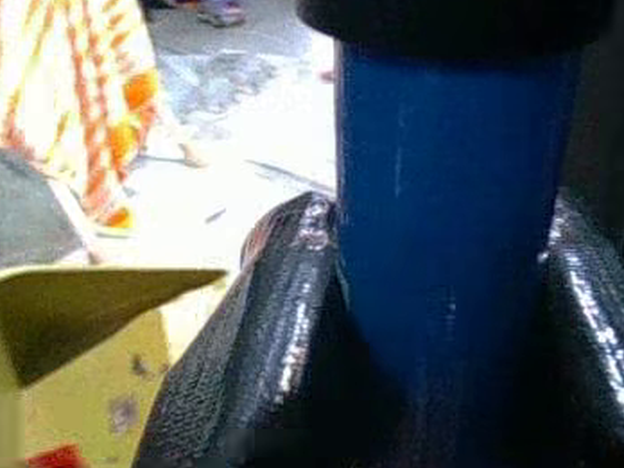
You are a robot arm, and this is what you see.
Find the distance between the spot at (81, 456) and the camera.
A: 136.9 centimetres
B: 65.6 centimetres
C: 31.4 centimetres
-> B: 65.6 centimetres
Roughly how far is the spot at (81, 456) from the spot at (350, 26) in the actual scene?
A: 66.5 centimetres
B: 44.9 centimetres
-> A: 66.5 centimetres
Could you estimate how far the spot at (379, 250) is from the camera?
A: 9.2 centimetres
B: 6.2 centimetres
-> B: 6.2 centimetres
